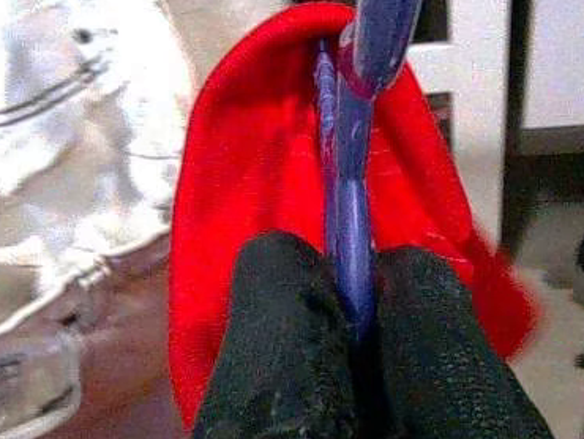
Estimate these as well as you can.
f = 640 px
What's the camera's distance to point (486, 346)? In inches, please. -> around 2.8 inches
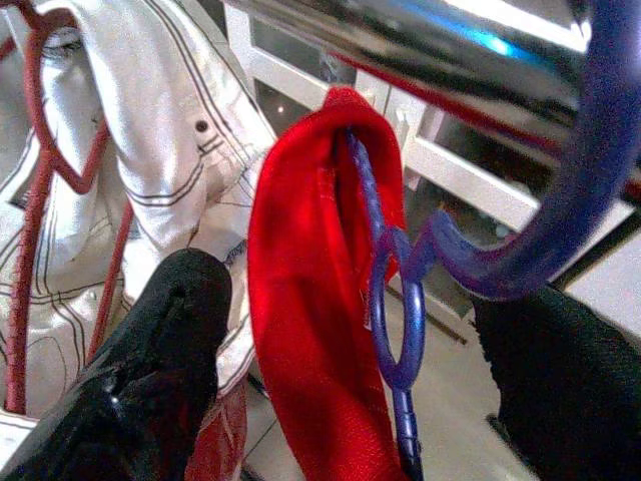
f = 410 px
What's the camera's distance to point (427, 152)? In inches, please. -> around 27.0 inches
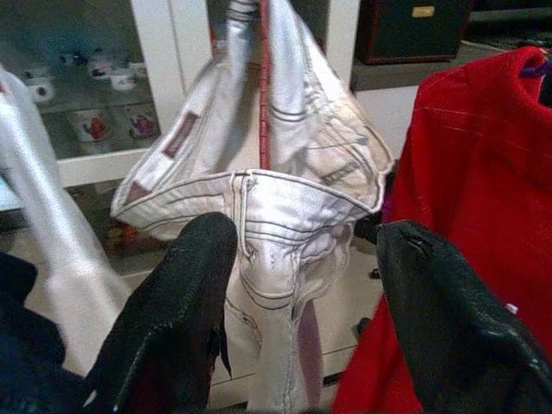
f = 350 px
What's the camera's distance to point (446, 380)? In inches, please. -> around 2.6 inches
